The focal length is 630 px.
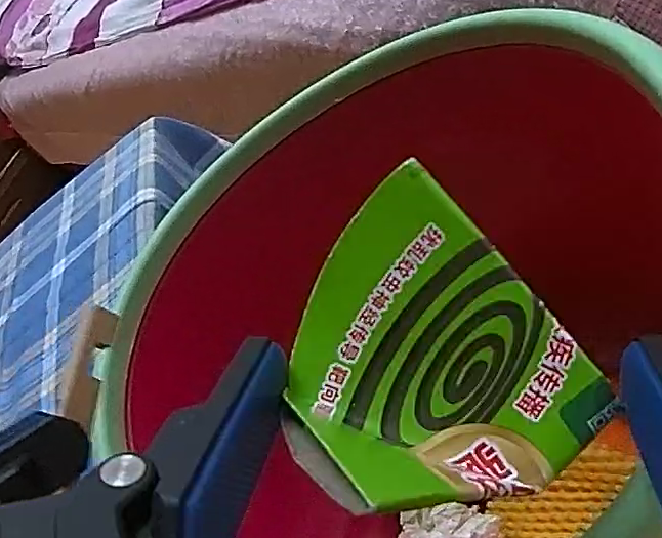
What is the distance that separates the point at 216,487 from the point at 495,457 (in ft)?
0.168

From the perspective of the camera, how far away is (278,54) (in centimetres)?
74.4

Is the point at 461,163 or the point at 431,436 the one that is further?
the point at 461,163

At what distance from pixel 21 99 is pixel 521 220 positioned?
5.193ft

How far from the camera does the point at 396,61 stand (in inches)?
10.35

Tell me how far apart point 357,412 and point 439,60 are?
181mm

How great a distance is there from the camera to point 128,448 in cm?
22.8

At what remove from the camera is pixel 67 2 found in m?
1.560

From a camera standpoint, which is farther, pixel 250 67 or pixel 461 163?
pixel 250 67

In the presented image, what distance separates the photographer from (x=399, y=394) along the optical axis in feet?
0.384

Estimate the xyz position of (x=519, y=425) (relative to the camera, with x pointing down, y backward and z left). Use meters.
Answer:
(0.030, -0.112, -0.034)

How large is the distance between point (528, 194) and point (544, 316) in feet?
0.585

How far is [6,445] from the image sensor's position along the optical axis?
6.14 inches

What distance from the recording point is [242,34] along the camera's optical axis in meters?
0.790

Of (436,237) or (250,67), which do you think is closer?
(436,237)

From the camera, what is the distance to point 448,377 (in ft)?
0.382

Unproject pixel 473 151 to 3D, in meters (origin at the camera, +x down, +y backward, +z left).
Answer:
(-0.053, -0.278, -0.065)
